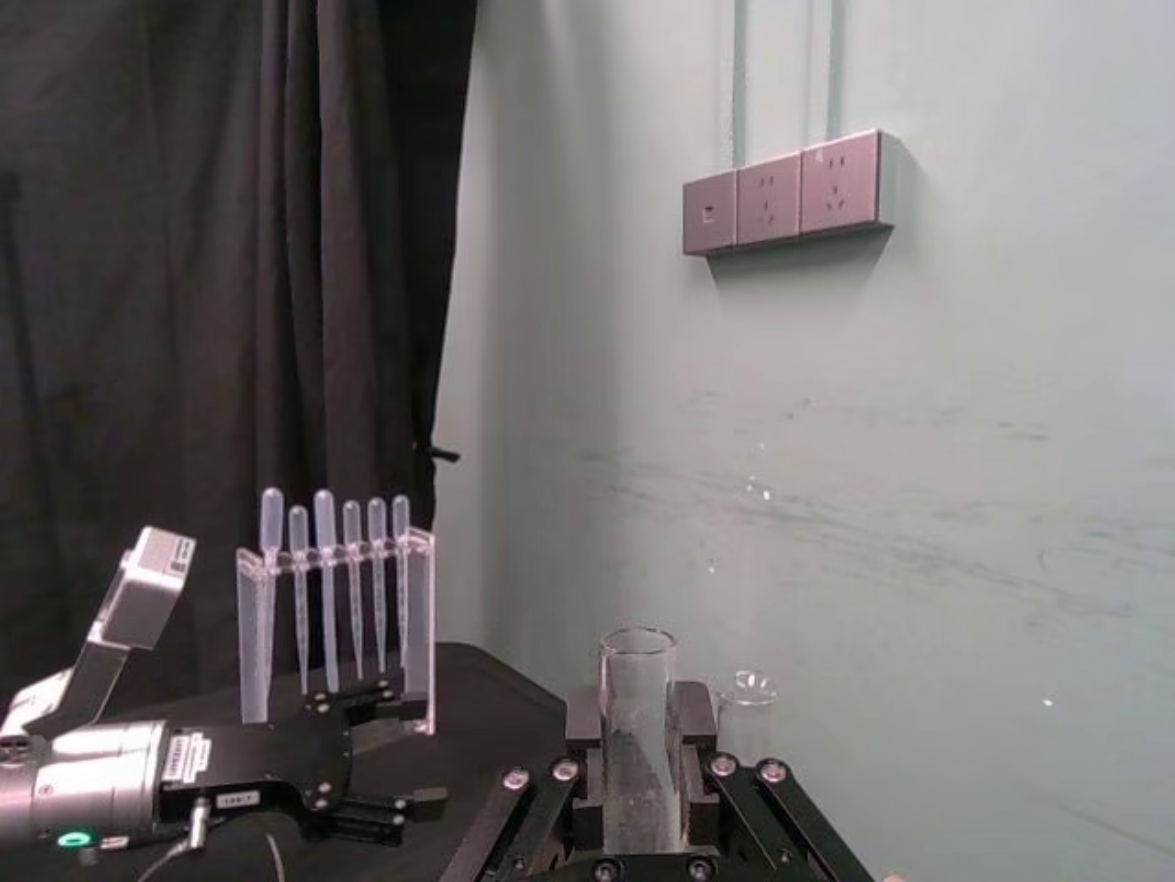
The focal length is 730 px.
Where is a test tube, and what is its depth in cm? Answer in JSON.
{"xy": [639, 662], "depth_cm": 15.5}
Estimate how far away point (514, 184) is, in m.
1.278
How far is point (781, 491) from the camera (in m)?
0.860
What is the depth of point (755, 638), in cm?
90.7
